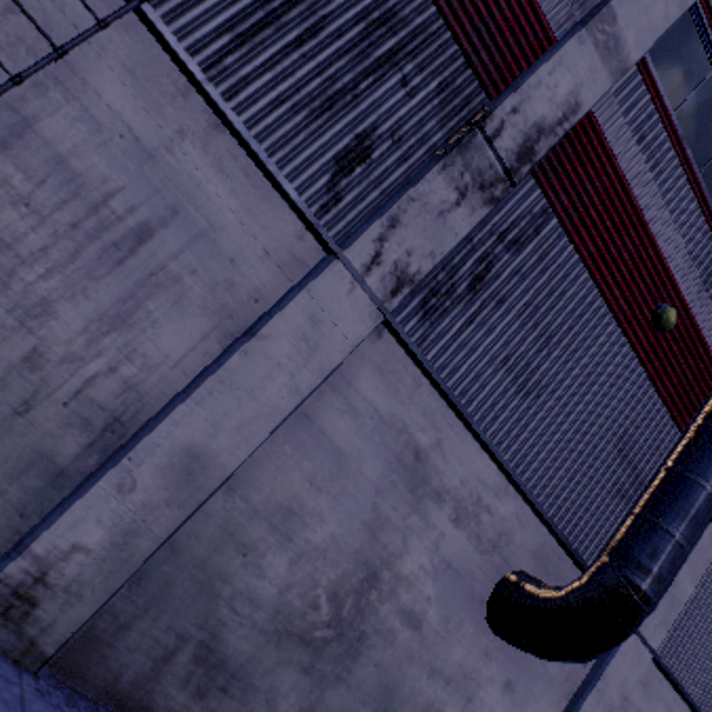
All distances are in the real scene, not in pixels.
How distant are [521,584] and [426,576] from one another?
4.72 ft

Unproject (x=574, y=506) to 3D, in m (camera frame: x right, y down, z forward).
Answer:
(3.40, 2.33, 10.04)

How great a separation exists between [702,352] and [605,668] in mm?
5564

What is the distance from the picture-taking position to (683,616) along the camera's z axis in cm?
1165

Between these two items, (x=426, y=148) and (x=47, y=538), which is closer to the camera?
(x=47, y=538)

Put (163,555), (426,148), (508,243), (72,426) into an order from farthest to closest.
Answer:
1. (508,243)
2. (426,148)
3. (163,555)
4. (72,426)

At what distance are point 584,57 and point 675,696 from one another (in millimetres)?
11203

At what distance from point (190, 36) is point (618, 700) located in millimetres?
11357

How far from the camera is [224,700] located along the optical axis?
790 centimetres

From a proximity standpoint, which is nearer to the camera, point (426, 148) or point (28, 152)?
point (28, 152)

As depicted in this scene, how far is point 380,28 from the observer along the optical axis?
777 centimetres

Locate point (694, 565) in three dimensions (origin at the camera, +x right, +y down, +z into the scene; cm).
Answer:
(607, 376, 1129)

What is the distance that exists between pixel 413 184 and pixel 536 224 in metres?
2.14

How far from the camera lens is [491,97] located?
8529mm

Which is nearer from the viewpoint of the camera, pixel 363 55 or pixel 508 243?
pixel 363 55

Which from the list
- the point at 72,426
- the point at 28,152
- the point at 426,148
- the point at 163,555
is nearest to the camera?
the point at 28,152

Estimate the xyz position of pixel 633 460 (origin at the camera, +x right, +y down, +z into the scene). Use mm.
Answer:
(4586, 1721, 10545)

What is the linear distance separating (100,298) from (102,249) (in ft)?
1.50

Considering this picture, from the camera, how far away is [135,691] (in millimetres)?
7466

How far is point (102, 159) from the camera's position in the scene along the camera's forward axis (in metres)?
6.74

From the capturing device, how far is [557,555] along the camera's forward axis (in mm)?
10001

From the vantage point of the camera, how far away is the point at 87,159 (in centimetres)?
669

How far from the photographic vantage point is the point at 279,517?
7.93 metres
